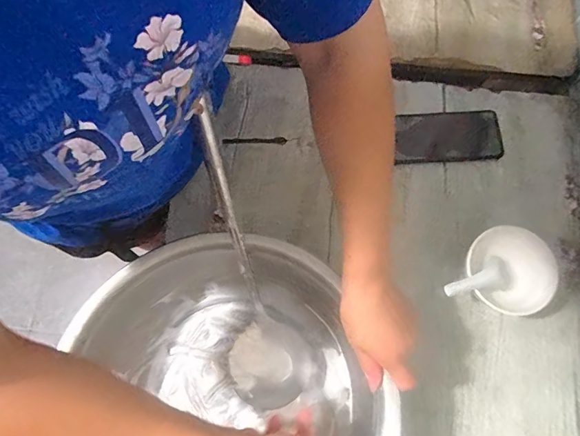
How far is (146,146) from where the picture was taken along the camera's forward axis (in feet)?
0.922

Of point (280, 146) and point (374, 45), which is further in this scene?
point (280, 146)

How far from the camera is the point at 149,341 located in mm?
536

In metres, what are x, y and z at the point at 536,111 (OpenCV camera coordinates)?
(0.376, -0.162, 0.626)

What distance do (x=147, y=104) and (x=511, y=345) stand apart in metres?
0.533

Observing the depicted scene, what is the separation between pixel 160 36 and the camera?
0.232 metres

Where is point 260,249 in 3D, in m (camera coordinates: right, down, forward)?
(-0.035, 0.037, 0.483)

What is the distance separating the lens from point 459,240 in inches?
22.47

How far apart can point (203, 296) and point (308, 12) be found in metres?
0.375

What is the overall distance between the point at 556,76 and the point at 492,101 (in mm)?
101

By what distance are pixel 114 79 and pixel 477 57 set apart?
602 mm

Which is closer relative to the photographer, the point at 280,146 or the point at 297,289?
the point at 297,289

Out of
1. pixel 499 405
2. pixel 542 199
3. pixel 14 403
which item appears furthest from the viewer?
pixel 542 199

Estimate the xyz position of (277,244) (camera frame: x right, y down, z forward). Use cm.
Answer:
(-1.4, 3.1, 47.4)

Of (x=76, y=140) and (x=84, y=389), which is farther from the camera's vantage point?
(x=84, y=389)

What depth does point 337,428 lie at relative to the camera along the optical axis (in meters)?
0.503

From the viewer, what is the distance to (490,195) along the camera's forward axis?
1.971 ft

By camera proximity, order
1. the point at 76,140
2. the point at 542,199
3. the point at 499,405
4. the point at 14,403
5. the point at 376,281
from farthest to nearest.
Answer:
the point at 542,199, the point at 499,405, the point at 376,281, the point at 14,403, the point at 76,140

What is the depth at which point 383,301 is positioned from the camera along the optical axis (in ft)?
1.370

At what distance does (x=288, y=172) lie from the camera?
0.608 m

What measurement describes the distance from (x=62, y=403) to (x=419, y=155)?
1.739ft

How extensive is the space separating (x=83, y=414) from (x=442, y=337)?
0.433m

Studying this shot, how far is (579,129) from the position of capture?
0.611 m
